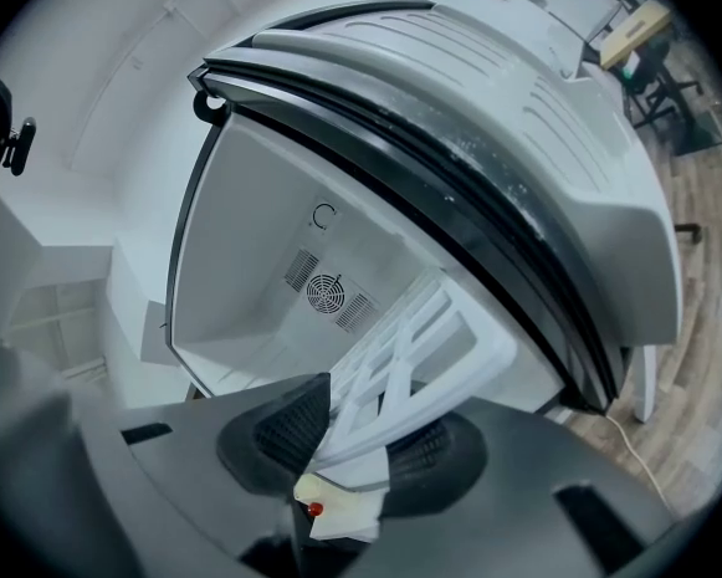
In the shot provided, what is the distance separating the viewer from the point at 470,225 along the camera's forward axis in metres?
0.073

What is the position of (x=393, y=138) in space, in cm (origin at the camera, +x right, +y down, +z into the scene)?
(1.4, -6.3, 6.5)

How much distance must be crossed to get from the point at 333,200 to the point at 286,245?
128 millimetres

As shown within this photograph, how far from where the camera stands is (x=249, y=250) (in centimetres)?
27.1

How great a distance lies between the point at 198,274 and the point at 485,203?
0.310m

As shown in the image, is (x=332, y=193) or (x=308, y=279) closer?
(x=332, y=193)

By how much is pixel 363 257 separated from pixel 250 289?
0.239 m

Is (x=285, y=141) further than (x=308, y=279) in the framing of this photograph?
No

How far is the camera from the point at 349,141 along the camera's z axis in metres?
0.074

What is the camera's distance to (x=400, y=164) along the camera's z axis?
7.1 centimetres

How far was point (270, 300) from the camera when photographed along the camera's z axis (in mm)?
402

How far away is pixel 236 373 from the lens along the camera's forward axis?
0.945 feet

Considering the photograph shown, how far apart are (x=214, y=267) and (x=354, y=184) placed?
9.47 inches

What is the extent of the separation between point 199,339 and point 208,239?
21.2 centimetres

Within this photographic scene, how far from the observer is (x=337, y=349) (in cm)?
40.5

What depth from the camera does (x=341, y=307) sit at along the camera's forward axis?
1.218 ft

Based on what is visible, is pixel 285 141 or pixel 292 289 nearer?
pixel 285 141

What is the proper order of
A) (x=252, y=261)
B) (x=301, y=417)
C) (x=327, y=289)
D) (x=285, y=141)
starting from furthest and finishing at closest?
(x=327, y=289), (x=252, y=261), (x=285, y=141), (x=301, y=417)

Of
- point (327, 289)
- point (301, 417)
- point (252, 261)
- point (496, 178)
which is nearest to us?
point (496, 178)

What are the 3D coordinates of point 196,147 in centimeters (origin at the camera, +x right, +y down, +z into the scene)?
(-16.2, -14.2, 12.0)

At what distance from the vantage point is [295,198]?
273 mm

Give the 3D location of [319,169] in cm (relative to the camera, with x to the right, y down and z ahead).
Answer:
(-2.8, -8.5, 11.8)

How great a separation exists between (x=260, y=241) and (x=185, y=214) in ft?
0.445
